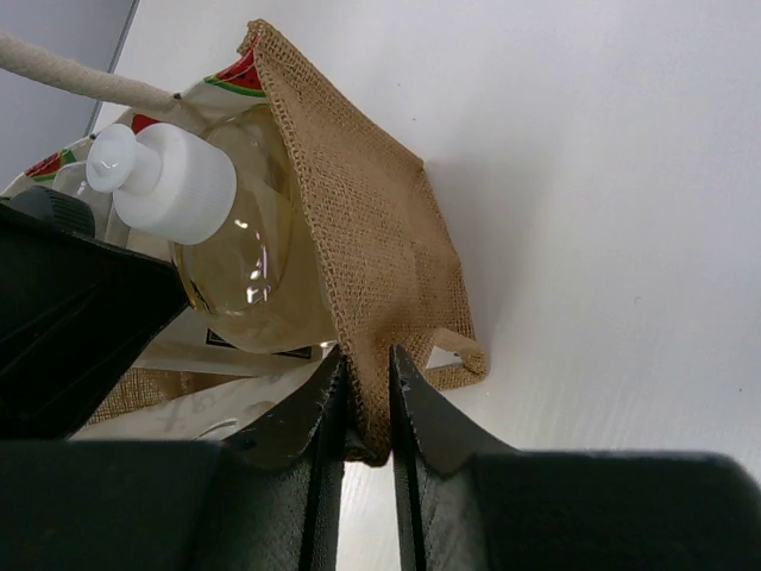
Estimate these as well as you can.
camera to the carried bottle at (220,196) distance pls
about 127 mm
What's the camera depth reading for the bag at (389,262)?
about 159 mm
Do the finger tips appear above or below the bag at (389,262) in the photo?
below
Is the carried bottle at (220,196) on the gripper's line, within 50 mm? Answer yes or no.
no
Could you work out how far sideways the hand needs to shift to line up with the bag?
7 mm right
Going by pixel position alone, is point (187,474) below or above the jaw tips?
below
